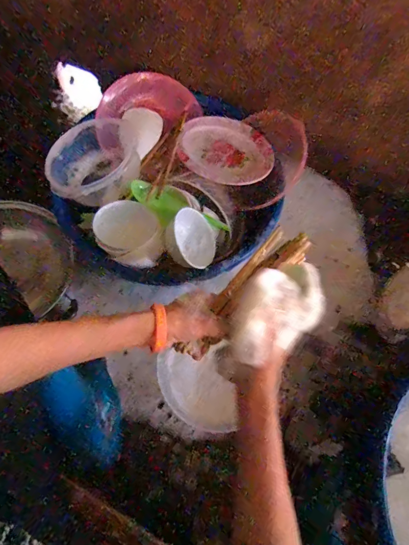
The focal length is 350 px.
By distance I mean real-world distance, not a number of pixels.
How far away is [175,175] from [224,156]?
10.9 centimetres

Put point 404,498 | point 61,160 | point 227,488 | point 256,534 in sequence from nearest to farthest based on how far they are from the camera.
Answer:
point 256,534 → point 227,488 → point 404,498 → point 61,160

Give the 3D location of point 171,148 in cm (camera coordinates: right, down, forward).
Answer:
(-6.7, -25.6, 72.0)

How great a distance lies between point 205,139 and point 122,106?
0.182 metres

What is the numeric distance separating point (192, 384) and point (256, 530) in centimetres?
31.1

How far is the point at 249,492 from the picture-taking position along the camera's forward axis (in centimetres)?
36.3

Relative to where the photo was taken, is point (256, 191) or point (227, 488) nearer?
point (227, 488)

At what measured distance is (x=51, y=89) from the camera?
2.813ft

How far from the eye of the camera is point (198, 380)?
0.640m

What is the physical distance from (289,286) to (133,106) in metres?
0.533

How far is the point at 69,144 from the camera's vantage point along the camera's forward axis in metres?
0.676

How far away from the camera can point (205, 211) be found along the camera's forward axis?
685 millimetres

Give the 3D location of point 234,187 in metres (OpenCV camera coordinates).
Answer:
(0.059, -0.167, 0.691)

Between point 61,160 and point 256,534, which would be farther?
point 61,160

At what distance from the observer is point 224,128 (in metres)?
0.734

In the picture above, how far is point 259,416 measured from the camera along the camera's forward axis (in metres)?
0.407

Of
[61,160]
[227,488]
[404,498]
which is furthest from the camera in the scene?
[61,160]

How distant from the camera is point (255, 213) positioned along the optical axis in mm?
668

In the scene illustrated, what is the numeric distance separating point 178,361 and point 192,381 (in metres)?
0.043

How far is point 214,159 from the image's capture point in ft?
2.339

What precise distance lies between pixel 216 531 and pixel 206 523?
13 millimetres

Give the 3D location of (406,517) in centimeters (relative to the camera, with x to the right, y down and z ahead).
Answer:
(31.3, 38.0, 54.2)

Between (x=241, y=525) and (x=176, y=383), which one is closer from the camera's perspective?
(x=241, y=525)
